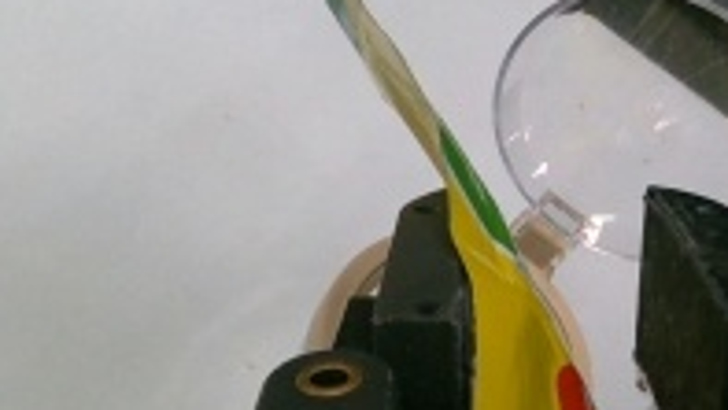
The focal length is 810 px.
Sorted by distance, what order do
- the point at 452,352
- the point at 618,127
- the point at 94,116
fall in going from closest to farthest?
the point at 452,352
the point at 618,127
the point at 94,116

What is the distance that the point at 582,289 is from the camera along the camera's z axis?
35.0 centimetres

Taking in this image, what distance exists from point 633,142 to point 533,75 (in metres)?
0.033

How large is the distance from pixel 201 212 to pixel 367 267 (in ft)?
0.401

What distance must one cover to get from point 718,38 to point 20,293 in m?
0.239

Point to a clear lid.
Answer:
(648, 105)

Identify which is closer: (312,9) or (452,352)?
(452,352)

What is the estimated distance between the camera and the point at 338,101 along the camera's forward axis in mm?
371

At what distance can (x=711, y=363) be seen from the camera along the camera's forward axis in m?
0.076

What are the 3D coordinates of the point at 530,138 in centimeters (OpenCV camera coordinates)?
(4.6, -1.8, 21.9)

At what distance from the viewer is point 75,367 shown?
0.931 ft

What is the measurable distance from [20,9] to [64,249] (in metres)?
0.112

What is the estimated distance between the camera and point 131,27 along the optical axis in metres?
0.363

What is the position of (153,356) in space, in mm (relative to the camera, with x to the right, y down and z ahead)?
(-72, 53, 292)

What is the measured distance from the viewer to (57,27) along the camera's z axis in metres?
0.353

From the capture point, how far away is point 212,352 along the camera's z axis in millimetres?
297

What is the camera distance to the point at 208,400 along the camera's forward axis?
0.288m

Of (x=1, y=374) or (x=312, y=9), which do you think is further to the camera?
(x=312, y=9)
